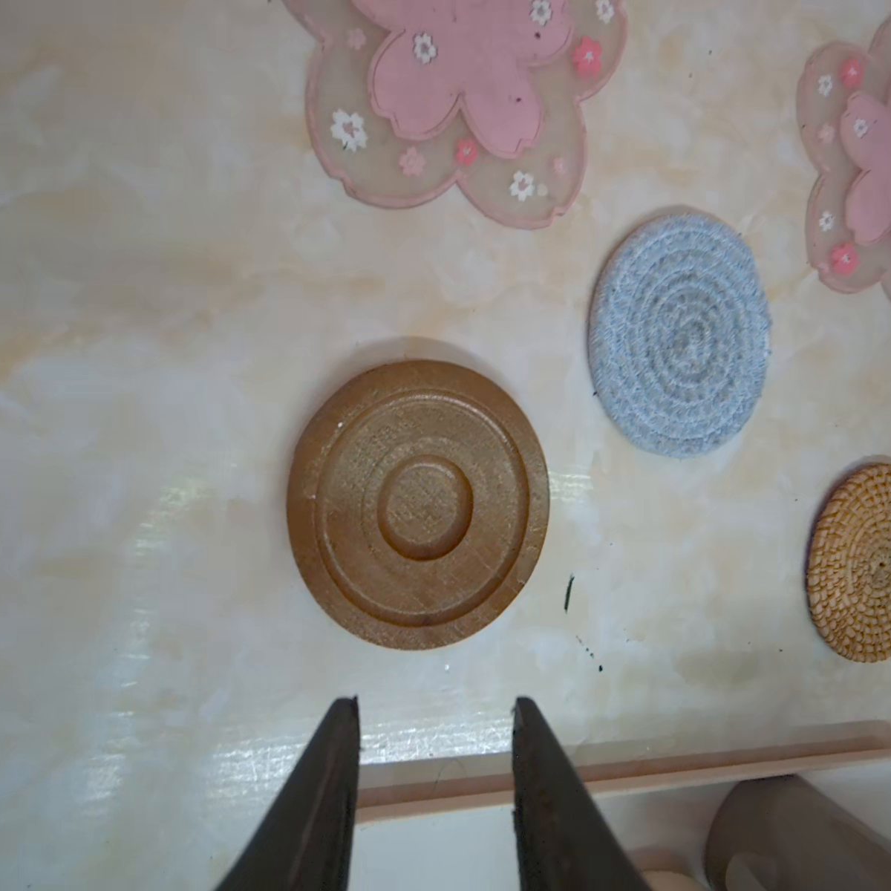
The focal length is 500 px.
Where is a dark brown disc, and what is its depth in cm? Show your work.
Position in the image: (417, 505)
Edge pixels: (417, 361), (417, 648)
Size in the image = 648 - 361 = 287 px
Physical size: about 10.8 cm
Distance = focal length * physical size / size in the image = 500 * 10.8 / 287 = 18.8 cm
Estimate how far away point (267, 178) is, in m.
0.187
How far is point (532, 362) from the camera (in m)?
0.223
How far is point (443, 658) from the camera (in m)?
0.217
